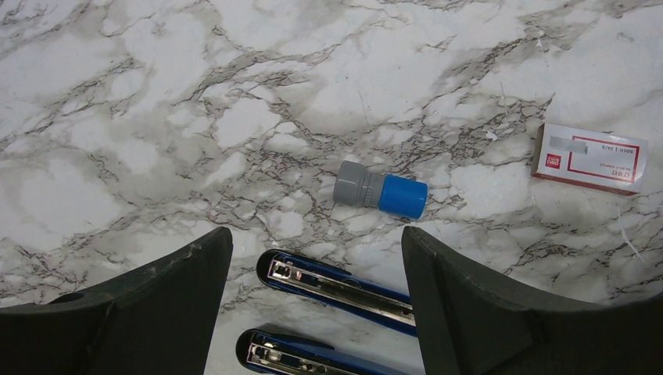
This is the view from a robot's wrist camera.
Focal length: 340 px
The small white box less wide than 0.7 inches?
no
Give the depth of the small white box relative to the camera. Don't use digits.
nine inches
How far is the cylinder from me, looking through this camera? Don't use digits.
nine inches
